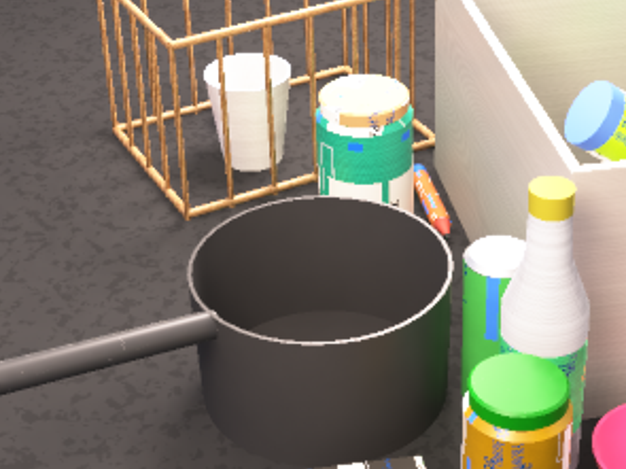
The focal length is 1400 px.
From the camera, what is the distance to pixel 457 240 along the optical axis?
4.217ft

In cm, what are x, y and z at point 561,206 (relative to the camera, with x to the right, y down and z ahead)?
(16.0, -1.8, 90.3)

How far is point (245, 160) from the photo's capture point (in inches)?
55.08

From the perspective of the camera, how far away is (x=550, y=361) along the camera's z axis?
952mm

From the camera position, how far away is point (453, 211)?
1.329m

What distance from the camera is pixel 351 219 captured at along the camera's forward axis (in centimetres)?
114.4

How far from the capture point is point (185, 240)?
1303mm

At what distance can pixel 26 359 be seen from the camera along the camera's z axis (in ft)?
3.041

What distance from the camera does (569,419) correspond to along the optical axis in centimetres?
89.6

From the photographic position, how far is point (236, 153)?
1397mm
